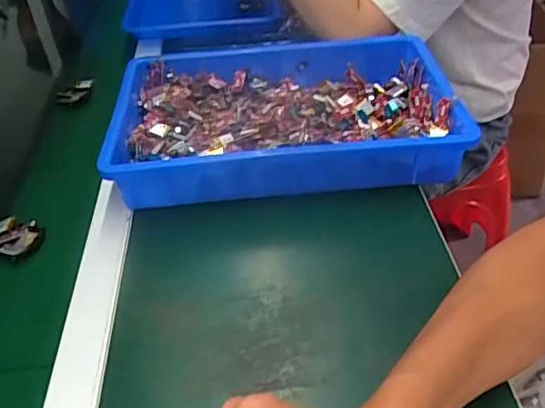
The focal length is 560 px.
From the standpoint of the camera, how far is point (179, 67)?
698mm

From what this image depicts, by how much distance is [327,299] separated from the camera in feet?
1.559

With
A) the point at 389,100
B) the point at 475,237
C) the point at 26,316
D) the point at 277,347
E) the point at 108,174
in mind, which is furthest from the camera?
the point at 475,237

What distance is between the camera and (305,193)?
57.1 centimetres

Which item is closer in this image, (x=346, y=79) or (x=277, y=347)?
(x=277, y=347)

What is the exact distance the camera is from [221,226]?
21.89 inches

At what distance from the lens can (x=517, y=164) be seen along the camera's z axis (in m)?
1.494

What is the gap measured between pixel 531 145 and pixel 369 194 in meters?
1.088

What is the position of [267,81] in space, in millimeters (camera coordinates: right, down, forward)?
(-6, -157, 714)

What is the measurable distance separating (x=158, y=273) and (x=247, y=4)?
58.0 cm

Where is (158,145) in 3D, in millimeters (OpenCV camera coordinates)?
(-126, -65, 617)

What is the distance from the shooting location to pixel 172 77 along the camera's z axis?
700 mm

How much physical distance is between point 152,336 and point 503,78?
712 mm

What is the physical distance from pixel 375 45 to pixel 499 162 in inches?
19.22

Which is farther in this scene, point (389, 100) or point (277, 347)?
point (389, 100)

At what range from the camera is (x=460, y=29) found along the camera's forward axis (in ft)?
2.945

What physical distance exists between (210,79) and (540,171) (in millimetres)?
1158

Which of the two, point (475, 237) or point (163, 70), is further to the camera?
point (475, 237)

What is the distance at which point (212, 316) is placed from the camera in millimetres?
468

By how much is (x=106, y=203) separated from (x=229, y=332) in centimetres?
20.1

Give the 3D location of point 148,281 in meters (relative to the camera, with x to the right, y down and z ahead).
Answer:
(-0.110, 0.069, 0.496)

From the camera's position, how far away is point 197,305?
477mm

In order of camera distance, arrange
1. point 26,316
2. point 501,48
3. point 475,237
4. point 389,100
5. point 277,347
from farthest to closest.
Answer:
point 475,237 → point 26,316 → point 501,48 → point 389,100 → point 277,347
